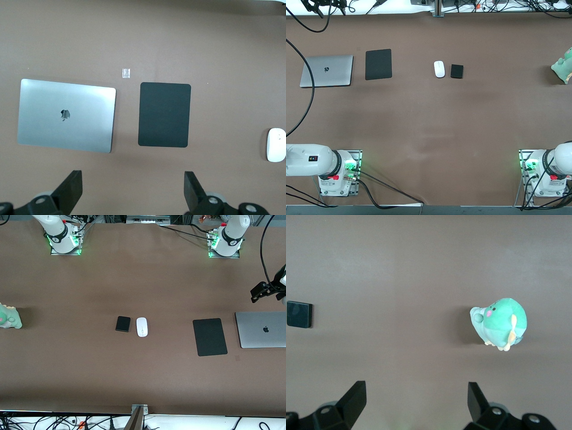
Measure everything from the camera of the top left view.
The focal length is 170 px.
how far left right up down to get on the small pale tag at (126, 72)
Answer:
49 millimeters to the left and 144 millimeters up
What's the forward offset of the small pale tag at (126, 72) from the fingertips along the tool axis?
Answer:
405 millimeters
